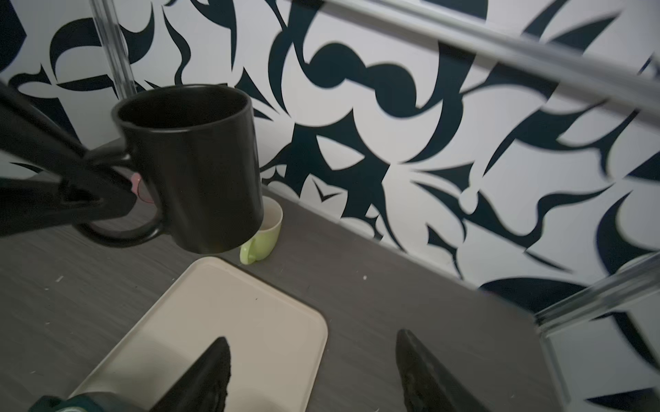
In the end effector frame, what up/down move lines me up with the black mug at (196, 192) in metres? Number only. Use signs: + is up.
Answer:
+0.031
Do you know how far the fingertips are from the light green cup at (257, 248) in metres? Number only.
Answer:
0.342
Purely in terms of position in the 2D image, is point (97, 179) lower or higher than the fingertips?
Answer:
higher
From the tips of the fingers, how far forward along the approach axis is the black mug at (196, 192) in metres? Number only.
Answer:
0.073
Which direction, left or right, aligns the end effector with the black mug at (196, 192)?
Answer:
left
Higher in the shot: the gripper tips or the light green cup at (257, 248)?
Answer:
the light green cup at (257, 248)
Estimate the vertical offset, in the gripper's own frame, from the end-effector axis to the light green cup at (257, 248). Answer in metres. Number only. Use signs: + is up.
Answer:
-0.162
